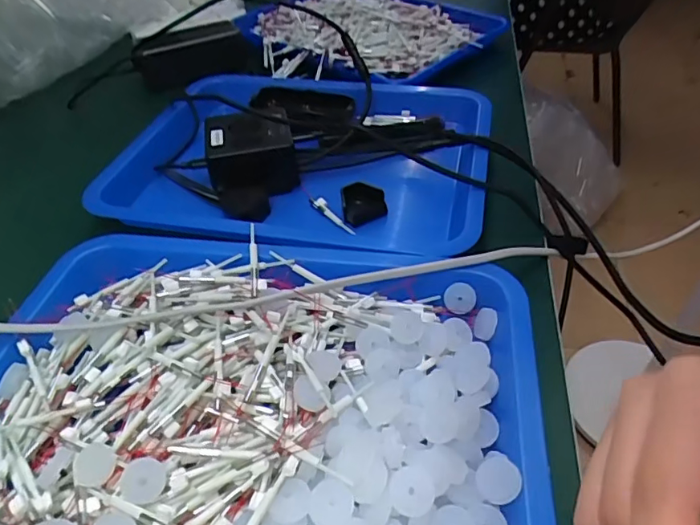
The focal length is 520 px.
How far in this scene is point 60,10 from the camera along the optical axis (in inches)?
24.58

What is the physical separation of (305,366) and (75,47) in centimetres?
59.1

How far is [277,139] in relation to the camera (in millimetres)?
447

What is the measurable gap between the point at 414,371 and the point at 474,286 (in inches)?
3.09

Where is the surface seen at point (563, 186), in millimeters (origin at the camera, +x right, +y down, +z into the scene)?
(612, -218, 1490)

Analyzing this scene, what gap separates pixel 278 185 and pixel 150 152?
12.6 cm

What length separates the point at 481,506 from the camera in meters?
0.249

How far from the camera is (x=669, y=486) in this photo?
154 mm

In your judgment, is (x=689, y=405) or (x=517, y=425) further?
(x=517, y=425)

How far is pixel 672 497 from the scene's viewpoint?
0.152 m

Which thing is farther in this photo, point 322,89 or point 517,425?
point 322,89

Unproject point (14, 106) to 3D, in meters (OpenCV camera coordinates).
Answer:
(-0.395, -0.183, 0.609)

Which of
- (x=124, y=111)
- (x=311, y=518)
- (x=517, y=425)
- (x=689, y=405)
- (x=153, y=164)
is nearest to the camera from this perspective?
(x=689, y=405)

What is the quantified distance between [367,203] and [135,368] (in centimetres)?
22.9

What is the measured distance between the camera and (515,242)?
0.421 meters

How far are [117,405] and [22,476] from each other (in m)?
0.055

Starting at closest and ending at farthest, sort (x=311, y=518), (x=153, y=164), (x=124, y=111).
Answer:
(x=311, y=518) < (x=153, y=164) < (x=124, y=111)

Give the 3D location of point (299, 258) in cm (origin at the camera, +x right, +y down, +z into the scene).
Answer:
(-3.5, -0.3, 36.5)

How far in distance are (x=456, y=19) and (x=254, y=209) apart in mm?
430

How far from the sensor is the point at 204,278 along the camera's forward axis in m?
0.358

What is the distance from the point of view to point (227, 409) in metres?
0.295

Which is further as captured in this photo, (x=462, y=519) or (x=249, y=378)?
(x=249, y=378)

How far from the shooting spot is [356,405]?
0.288 metres
